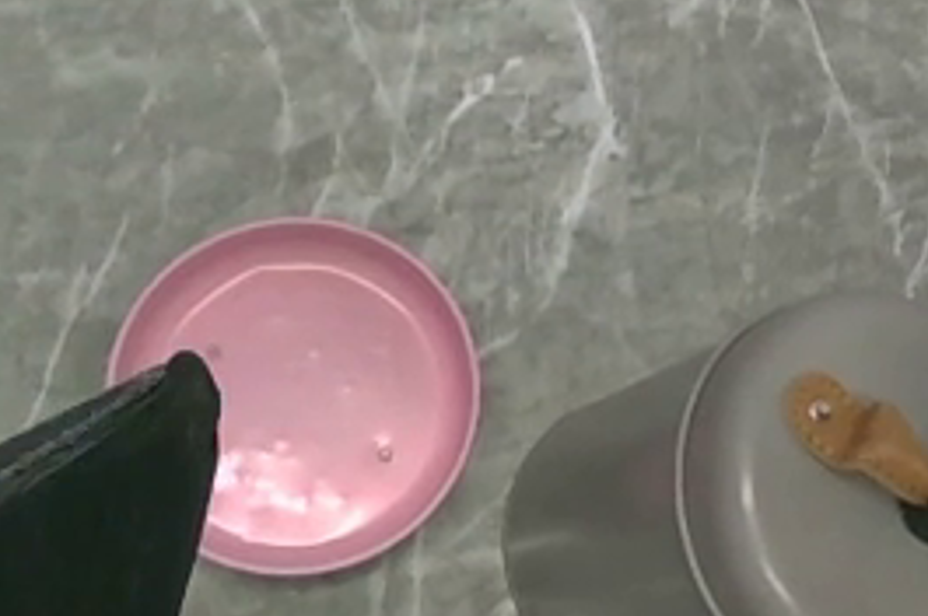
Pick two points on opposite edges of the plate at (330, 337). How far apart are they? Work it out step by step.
Real size ≈ 11.2 cm
Edges: (227, 231), (390, 544)
Apparent size = √((390 - 227)² + (544 - 231)²) = 353 px
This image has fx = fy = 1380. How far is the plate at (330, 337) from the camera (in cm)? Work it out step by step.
Depth = focal length · real size / apparent size = 1380 · 11.2 / 353 = 43.8 cm
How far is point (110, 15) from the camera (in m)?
0.460
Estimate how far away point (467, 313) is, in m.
0.486
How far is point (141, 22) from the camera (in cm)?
46.4
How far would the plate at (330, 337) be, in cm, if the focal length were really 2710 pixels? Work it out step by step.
Depth = focal length · real size / apparent size = 2710 · 11.2 / 353 = 86.0 cm
